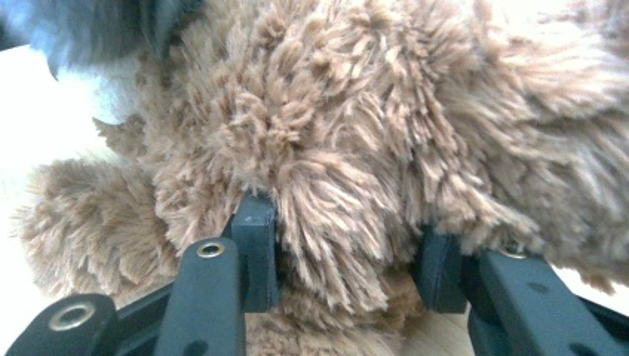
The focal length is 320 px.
what is distance of the spot at pixel column 279, row 177 to the camera
3.0 inches.

Which has the larger distance to the camera, the spot at pixel column 239, row 246 or the spot at pixel column 146, row 238?
The spot at pixel column 146, row 238.

Please determine how far apart the spot at pixel column 282, row 70 and the spot at pixel column 239, row 246 are.
1.6 inches.

Compute the depth of the spot at pixel column 445, row 58 in camera coordinates.
2.5 inches.

How far does the camera sit from the spot at pixel column 392, row 289?
3.3 inches.

How far back from the lens is the spot at pixel column 282, row 70?
2.9 inches.

How distant is the spot at pixel column 146, row 238 from the spot at pixel column 279, row 177?
2.6 inches.

How far does the camera sit from the spot at pixel column 469, row 17?
2.5 inches.

